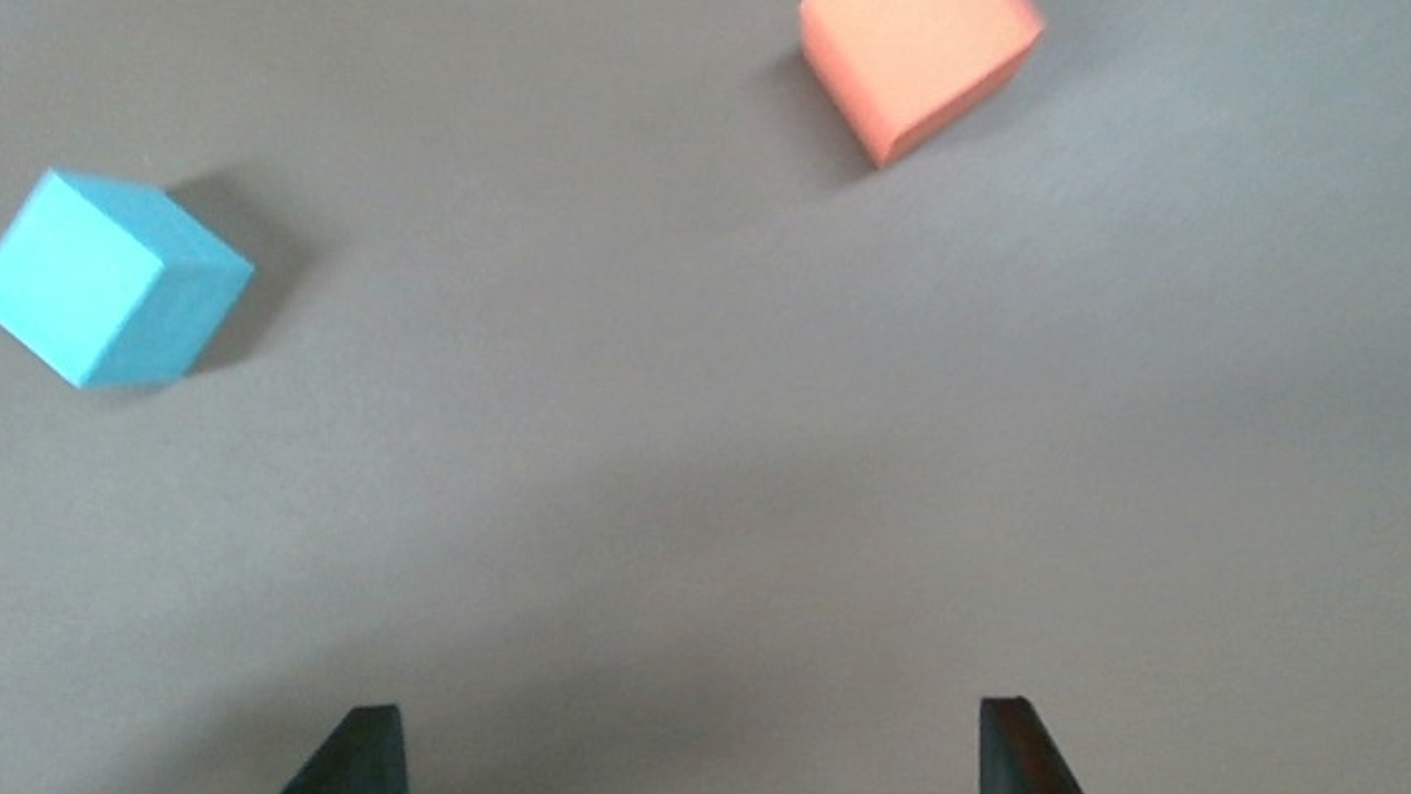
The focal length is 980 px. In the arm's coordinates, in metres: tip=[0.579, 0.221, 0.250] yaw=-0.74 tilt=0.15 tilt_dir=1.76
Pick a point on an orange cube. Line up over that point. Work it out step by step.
Orange cube: at (920, 26)
Going straight down, the gripper lands at: (800, 482)
Error right in the image ≈ 0.048 m
Error up in the image ≈ 0.168 m
Image right, in the arm's axes = (cos(yaw), sin(yaw)) = (cos(-0.74), sin(-0.74)) = (0.738, -0.674)
Image up, in the arm's axes = (-sin(yaw), cos(yaw)) = (0.674, 0.738)
Move = error right × image right + error up × image up = 0.048 × (0.738, -0.674) + 0.168 × (0.674, 0.738) = (0.149, 0.092) m
Goal = tip + move = (0.579, 0.221) + (0.149, 0.092) = (0.728, 0.313) m
Distance to move = √(0.149² + 0.092²) = 0.175 m
Already lined up (within 0.02 m)? 0.175 ≥ 0.02, so no
